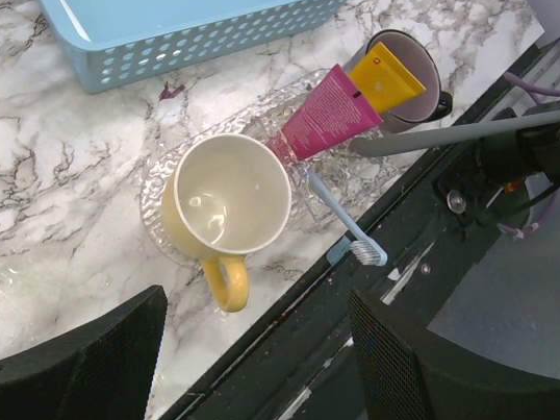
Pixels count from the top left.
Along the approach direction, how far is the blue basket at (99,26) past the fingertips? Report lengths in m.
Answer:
Approximately 0.281 metres.
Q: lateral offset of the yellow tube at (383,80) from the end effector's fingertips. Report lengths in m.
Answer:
I'd say 0.084 metres right.
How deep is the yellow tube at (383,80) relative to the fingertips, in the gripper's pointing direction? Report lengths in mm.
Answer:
192 millimetres.
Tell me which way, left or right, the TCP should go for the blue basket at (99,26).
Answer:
I'd say left.
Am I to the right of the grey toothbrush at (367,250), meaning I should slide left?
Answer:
No.
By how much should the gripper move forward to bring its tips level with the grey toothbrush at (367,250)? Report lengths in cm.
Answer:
Looks like 8.2 centimetres.
